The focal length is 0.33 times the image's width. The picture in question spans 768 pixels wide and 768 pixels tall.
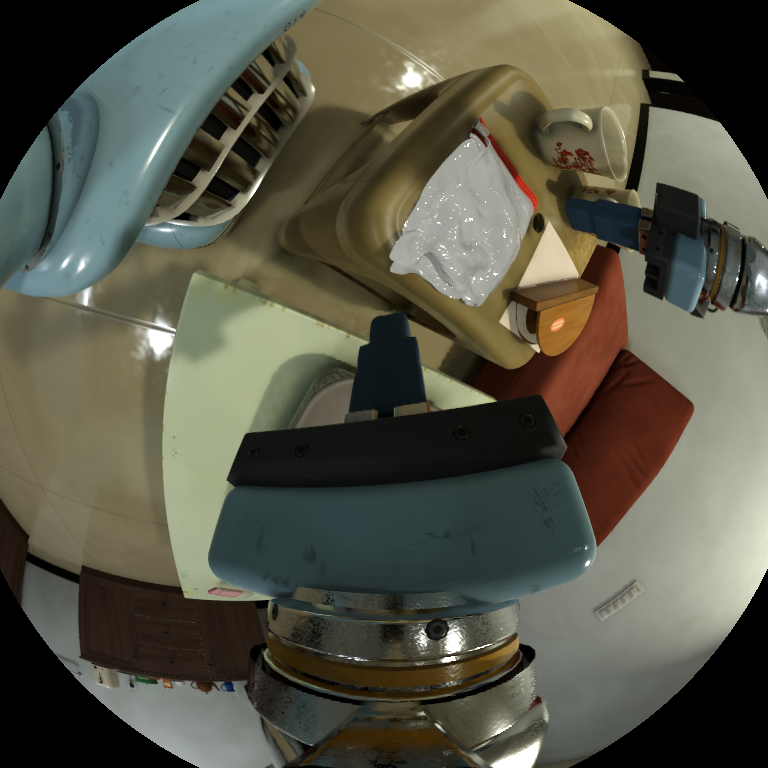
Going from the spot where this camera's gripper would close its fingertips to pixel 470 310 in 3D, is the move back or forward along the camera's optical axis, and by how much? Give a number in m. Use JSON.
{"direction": "forward", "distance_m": 0.116}

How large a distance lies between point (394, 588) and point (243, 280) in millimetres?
616

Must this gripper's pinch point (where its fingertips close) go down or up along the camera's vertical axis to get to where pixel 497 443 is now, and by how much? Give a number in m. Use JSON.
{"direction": "down", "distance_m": 0.043}

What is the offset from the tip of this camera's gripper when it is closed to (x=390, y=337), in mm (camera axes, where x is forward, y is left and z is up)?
(-29, 2, -7)

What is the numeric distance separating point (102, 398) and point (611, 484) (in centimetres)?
191.6

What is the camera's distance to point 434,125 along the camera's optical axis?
0.466 feet

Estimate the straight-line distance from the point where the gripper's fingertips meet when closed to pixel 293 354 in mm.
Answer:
183

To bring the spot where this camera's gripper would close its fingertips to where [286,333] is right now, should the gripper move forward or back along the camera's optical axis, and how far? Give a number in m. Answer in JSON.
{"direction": "forward", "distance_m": 0.125}

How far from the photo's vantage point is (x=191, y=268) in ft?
1.41

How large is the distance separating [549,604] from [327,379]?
1.73m

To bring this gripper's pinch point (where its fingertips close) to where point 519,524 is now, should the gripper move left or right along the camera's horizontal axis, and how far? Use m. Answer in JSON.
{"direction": "right", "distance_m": 0.021}

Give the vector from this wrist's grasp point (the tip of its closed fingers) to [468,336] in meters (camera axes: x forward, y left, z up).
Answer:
(0.162, -0.103, 0.031)

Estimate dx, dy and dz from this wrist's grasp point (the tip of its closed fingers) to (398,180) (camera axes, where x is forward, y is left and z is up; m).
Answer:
(0.011, -0.006, 0.135)

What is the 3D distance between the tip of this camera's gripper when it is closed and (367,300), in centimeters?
56.4

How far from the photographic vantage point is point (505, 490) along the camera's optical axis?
46 millimetres

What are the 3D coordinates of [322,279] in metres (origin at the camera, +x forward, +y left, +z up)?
(0.593, 0.154, 0.261)

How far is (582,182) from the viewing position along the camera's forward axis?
22.0 centimetres

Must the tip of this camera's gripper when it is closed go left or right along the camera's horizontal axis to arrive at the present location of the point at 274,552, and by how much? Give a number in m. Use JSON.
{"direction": "left", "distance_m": 0.030}

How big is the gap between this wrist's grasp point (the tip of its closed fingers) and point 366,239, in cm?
10.1

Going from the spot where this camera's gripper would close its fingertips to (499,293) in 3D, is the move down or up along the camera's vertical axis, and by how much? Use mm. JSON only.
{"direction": "up", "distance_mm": 78}
